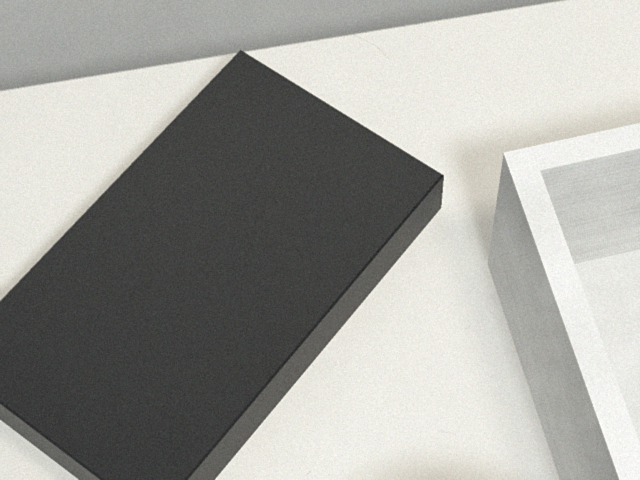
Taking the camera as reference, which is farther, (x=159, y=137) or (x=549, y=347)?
(x=159, y=137)

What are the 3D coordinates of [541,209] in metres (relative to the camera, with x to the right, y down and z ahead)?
(0.069, -0.010, 0.480)

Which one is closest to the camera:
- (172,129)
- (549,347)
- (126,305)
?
(549,347)

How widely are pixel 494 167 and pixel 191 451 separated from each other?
6.46 inches

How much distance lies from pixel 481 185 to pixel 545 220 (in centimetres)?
9.6

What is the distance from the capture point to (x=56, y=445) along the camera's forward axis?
1.643 ft

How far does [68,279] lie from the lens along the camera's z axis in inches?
20.87

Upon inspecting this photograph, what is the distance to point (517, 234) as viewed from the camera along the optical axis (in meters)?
0.497

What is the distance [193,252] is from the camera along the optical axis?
1.752 ft

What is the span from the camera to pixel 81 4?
0.691 metres

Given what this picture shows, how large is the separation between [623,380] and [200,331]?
0.147 metres

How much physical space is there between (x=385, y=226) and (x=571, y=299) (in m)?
0.093

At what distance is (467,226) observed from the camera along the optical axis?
0.564m

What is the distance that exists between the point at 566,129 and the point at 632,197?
0.072 m

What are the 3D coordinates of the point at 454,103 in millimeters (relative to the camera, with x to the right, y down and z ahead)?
(52, -53, 591)

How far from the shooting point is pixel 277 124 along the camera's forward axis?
0.559 meters

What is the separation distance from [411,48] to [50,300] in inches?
7.03

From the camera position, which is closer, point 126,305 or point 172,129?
point 126,305

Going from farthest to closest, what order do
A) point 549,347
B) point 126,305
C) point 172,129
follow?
point 172,129 > point 126,305 > point 549,347

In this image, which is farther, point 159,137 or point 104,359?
point 159,137

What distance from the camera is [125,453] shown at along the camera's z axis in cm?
49.8

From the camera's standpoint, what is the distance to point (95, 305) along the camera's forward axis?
0.525 meters

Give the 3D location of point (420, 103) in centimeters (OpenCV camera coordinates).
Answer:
(3.9, -5.3, 59.2)
